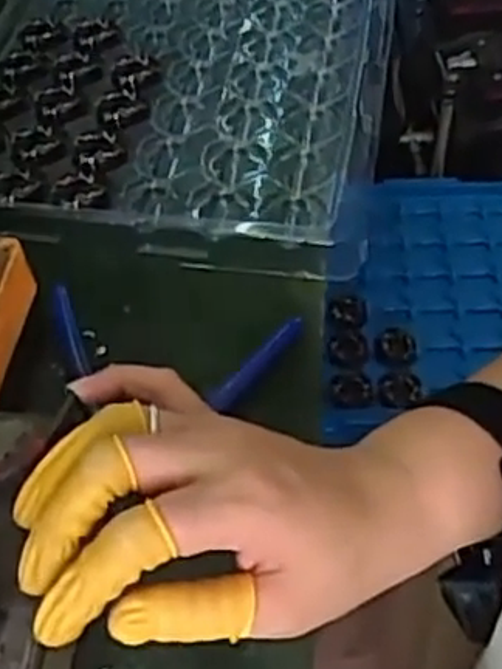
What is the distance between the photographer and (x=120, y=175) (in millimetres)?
507

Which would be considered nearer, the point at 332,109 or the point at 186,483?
the point at 186,483

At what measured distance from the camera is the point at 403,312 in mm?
792

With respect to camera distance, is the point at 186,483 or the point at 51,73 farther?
the point at 51,73

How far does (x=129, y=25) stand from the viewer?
604 mm

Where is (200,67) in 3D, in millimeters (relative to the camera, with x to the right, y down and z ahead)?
(-32, -174, 574)

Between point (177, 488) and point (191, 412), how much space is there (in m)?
0.04

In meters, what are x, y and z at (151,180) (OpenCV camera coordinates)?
(-0.057, -0.088, 0.509)

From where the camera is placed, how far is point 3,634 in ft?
1.04

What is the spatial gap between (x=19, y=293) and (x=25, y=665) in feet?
0.52

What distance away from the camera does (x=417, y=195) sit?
2.815ft

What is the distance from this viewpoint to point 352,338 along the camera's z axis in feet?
2.53

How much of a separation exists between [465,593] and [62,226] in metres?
0.26

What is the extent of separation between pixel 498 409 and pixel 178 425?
0.445ft

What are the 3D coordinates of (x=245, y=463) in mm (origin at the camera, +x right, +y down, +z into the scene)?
(-2, 43, 327)

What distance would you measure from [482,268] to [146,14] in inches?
15.19

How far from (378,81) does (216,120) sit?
103mm

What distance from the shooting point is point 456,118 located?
3.060 feet

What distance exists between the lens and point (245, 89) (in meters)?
0.56

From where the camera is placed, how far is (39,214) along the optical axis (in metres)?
0.48
